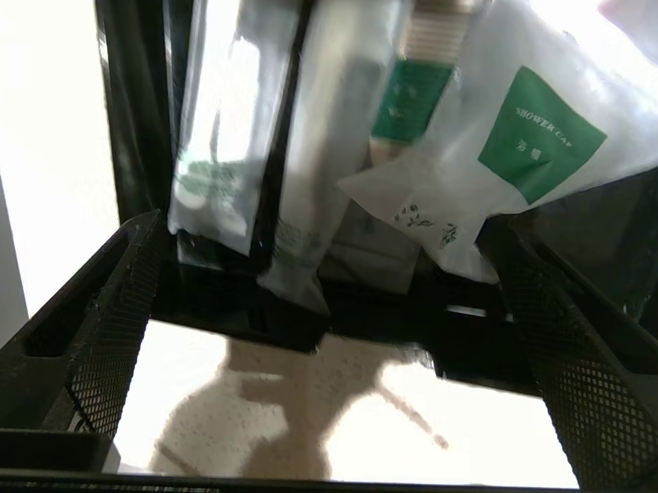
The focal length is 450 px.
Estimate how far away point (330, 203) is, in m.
0.167
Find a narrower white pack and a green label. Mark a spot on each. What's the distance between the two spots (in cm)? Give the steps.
Narrower white pack: at (587, 93), depth ≈ 11.9 cm
Green label: at (544, 141), depth ≈ 12.6 cm
Offset across the image ≈ 1.4 cm
Depth offset = 12.6 - 11.9 = 0.7 cm
Straight-line distance = √(offset across the image² + depth offset²) = √(1.4² + 0.7²) = 1.6 cm
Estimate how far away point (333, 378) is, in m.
0.227
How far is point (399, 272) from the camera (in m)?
0.184
